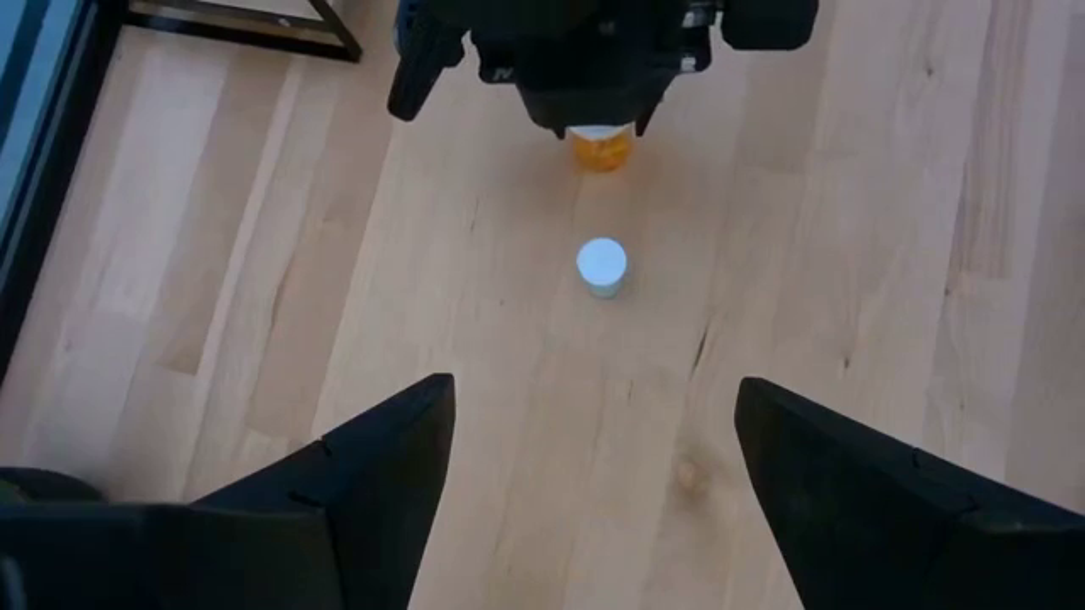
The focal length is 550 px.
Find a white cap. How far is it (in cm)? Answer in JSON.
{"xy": [600, 260], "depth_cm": 30.0}
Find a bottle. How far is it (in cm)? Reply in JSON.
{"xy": [607, 141], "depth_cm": 32.3}
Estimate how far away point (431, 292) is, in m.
0.372
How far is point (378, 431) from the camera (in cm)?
7.9
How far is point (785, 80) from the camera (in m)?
0.362
